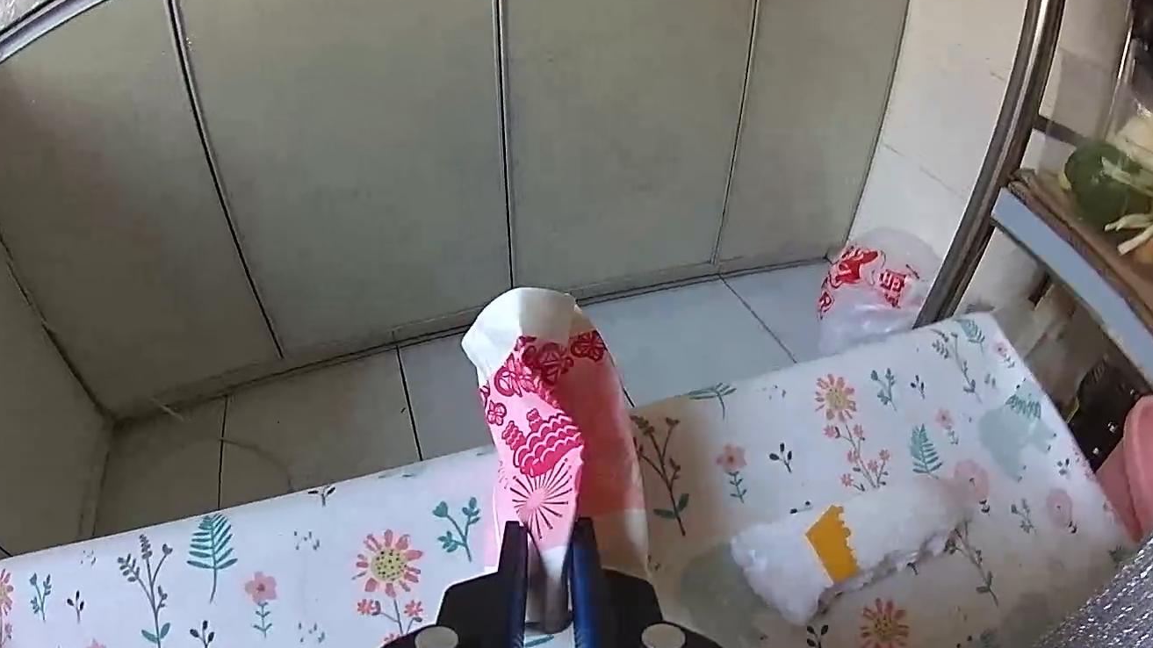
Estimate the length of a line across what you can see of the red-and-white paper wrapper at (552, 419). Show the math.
True span ~ 6.0 cm
Opposite edges: (535, 288), (569, 538)
Span in pixels = sqrt((569 - 535)**2 + (538 - 288)**2) = 252 px
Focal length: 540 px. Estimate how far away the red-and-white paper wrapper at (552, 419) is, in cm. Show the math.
Depth = focal length * true span / span in pixels = 540 * 6.0 / 252 = 12.9 cm
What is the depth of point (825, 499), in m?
0.17
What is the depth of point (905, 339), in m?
0.22
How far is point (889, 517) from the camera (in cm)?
14.6
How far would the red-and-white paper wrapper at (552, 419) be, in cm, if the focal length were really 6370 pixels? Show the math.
Depth = focal length * true span / span in pixels = 6370 * 6.0 / 252 = 151.7 cm
